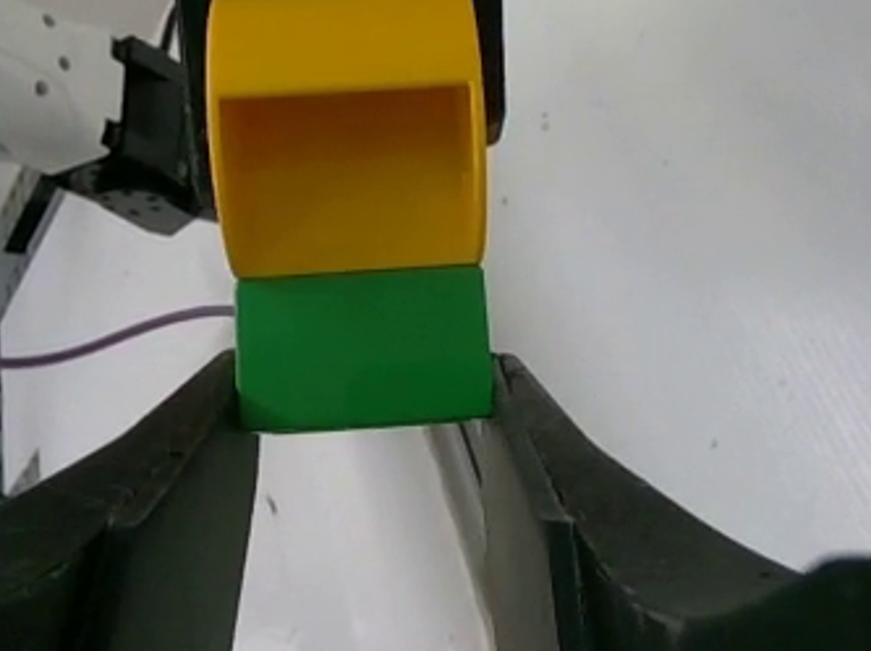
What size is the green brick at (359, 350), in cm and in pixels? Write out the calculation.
Actual span ≈ 3.1 cm
Edges: (237, 359), (488, 342)
Span in pixels = √((488 - 237)² + (359 - 342)²) = 252 px
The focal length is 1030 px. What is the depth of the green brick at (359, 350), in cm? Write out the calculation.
Depth = focal length · actual span / span in pixels = 1030 · 3.1 / 252 = 12.7 cm
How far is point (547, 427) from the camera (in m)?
0.111
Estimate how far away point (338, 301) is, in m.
0.128
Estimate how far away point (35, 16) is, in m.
0.488
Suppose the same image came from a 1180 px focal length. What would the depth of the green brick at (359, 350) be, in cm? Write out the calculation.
Depth = focal length · actual span / span in pixels = 1180 · 3.1 / 252 = 14.5 cm
